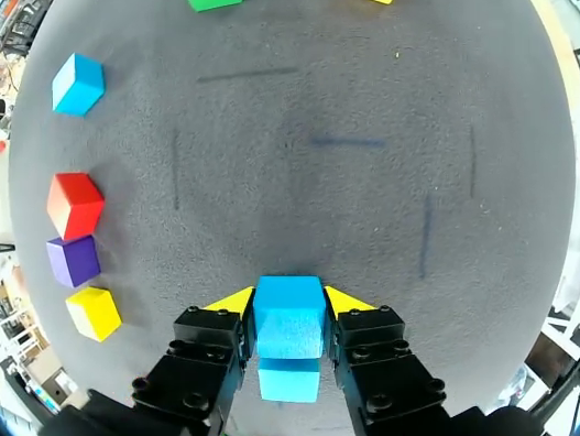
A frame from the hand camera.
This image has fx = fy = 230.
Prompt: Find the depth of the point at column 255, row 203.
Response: 109mm.

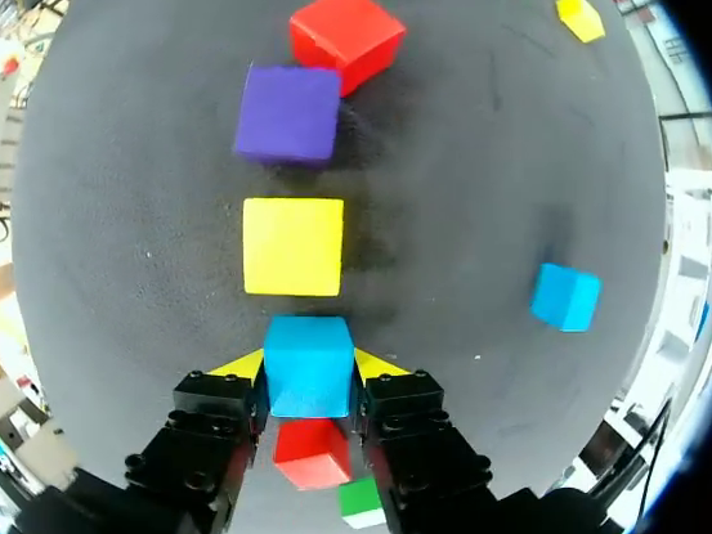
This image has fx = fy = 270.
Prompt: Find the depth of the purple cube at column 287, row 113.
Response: 69mm.

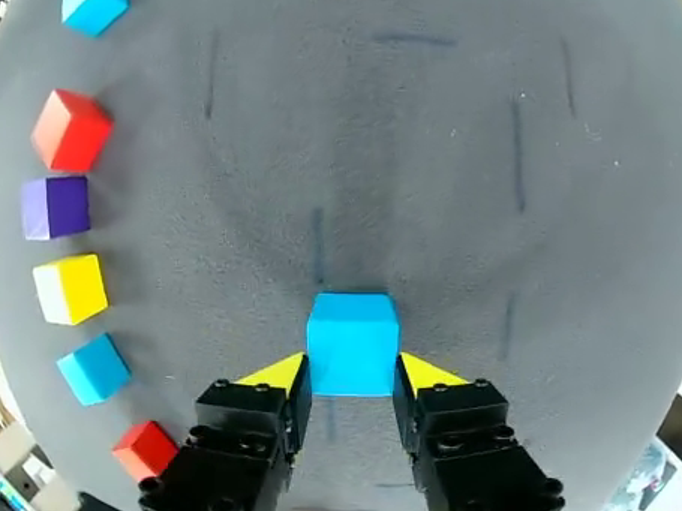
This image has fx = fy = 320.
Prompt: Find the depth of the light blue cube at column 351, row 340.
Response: 98mm.

